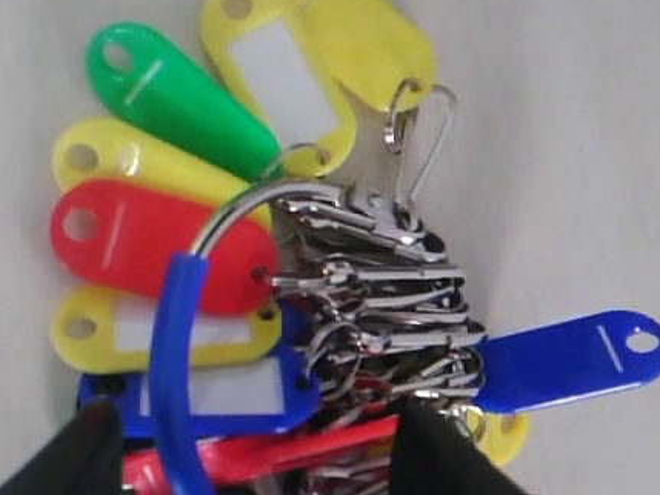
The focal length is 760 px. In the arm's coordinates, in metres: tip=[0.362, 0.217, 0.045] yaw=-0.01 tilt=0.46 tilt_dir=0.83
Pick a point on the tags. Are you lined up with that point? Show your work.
Tags: pixel (146, 234)
Going straight down, the gripper lands at: (216, 419)
Error right in the picture ≈ -0.011 m
Error up in the picture ≈ 0.036 m
Picture right, in the arm's axes = (cos(yaw), sin(yaw)) = (cos(-0.01), sin(-0.01)) = (1.000, -0.010)
Picture up, in the arm's axes = (-sin(yaw), cos(yaw)) = (0.010, 1.000)
Move = error right * picture right + error up * picture up = -0.011 * (1.000, -0.010) + 0.036 * (0.010, 1.000) = (-0.011, 0.036) m
New position = tip + move = (0.362, 0.217) + (-0.011, 0.036) = (0.351, 0.253) m
Distance to move = sqrt((-0.011)^2 + 0.036^2) = 0.038 m
Lined up (within 0.02 m)? 0.038 >= 0.02, so no
